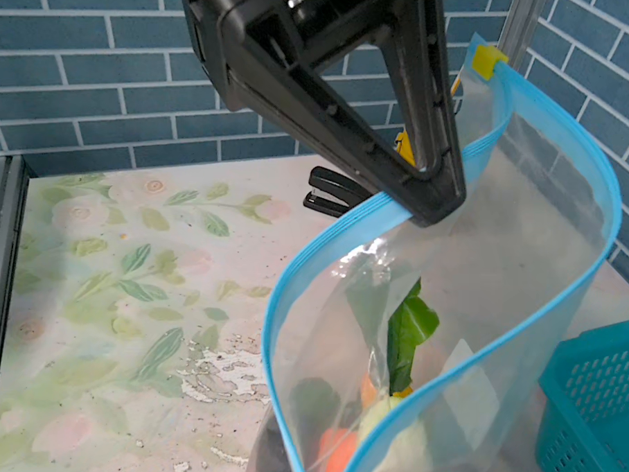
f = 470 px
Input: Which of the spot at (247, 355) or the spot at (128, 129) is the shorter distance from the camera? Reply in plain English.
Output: Comparing the spot at (247, 355) with the spot at (128, 129), the nearer to the camera is the spot at (247, 355).
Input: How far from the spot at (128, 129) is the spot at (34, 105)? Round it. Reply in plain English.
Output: The vector from the spot at (34, 105) to the spot at (128, 129) has a length of 11 cm.
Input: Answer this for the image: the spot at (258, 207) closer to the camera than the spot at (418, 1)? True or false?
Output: False.
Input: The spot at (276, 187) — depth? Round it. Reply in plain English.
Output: The estimated depth of the spot at (276, 187) from the camera is 65 cm.
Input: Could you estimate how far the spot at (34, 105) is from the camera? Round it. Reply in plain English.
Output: The estimated depth of the spot at (34, 105) from the camera is 61 cm.
